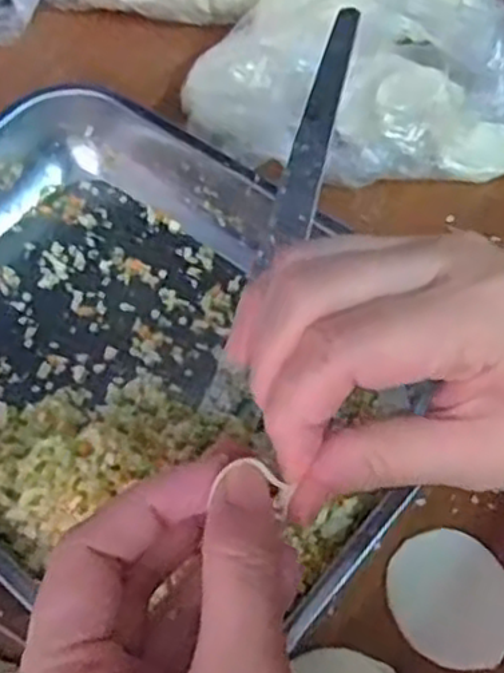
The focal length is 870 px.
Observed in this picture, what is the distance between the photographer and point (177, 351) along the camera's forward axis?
0.373 m

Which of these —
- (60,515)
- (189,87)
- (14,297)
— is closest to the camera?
(60,515)

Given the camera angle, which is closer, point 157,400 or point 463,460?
point 463,460

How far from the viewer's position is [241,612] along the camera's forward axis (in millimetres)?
207

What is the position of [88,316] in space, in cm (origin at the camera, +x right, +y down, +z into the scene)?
(-7.3, -0.9, 38.6)

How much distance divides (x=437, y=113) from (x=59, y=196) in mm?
186

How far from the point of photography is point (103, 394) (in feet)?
1.196

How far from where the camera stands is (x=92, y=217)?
1.363 ft

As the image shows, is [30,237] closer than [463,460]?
No

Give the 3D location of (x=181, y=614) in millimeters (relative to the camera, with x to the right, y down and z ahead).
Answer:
(-20, 79, 246)

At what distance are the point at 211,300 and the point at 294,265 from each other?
148 mm

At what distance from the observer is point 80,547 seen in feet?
0.725

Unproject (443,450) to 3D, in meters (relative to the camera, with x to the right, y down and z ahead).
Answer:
(0.053, 0.032, 0.244)

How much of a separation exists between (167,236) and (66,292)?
54mm

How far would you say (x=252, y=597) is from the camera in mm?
210

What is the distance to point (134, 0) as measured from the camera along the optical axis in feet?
1.570

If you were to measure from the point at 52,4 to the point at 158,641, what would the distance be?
15.53 inches

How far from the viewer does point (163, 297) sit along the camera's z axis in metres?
0.389

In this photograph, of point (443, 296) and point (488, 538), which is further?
point (488, 538)

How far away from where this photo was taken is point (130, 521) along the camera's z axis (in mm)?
228

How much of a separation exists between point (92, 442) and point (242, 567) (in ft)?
0.345

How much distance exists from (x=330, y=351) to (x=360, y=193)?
20.4 cm

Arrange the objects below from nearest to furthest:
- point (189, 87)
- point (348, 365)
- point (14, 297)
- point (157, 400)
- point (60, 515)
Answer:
point (348, 365) < point (60, 515) < point (157, 400) < point (14, 297) < point (189, 87)
